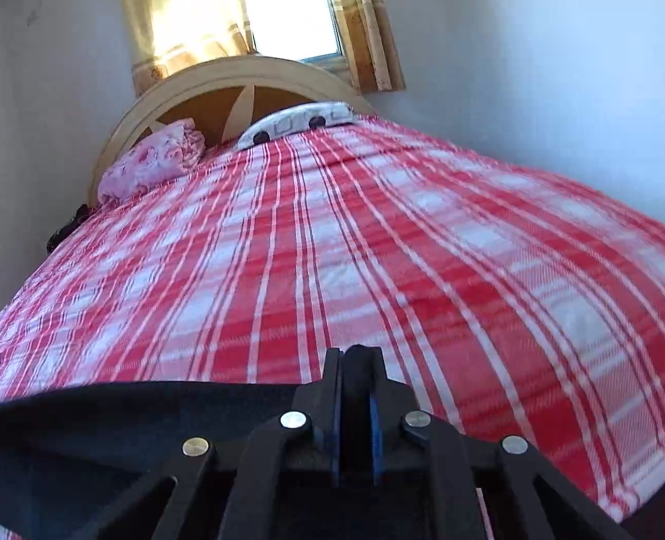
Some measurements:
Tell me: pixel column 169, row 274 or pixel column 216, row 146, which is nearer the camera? Pixel column 169, row 274
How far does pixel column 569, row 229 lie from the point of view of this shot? 29.7 centimetres
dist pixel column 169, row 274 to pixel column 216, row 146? 142.6 centimetres
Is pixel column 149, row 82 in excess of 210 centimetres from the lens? No
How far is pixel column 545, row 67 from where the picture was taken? 98.7 centimetres
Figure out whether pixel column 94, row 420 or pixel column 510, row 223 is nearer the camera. Pixel column 94, row 420
